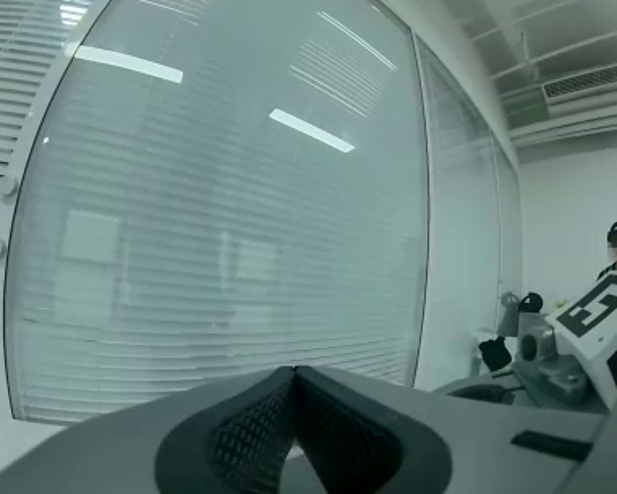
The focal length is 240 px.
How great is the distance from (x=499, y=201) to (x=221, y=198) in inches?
77.62

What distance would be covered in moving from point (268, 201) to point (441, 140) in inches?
36.59

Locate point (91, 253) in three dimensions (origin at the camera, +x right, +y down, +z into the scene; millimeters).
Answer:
(-339, 9, 301)

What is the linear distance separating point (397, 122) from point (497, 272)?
133.8cm

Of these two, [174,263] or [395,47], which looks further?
[395,47]

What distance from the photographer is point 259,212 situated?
1.574 feet

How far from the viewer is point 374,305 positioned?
2.198ft

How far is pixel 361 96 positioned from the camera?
68.8 centimetres

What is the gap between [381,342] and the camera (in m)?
0.686

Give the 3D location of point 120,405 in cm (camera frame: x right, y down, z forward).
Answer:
(-31.7, 27.5, 30.3)

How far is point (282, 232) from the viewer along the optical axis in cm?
50.8

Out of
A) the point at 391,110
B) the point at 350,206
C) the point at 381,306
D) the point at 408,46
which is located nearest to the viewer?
the point at 350,206

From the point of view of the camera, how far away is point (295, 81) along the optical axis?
1.789 ft

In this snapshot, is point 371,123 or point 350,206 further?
point 371,123

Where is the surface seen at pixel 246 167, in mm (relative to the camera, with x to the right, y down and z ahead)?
(-121, -160, 467)

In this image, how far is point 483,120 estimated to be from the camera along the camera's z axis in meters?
1.544

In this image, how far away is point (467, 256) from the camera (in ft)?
3.569

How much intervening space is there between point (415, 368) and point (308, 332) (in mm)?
517

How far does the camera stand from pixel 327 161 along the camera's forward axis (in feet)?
1.939

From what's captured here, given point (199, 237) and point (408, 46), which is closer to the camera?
point (199, 237)

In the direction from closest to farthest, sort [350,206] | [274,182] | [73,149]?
[73,149], [274,182], [350,206]

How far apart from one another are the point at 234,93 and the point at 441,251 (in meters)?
0.884

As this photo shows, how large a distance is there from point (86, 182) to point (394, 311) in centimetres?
81.1
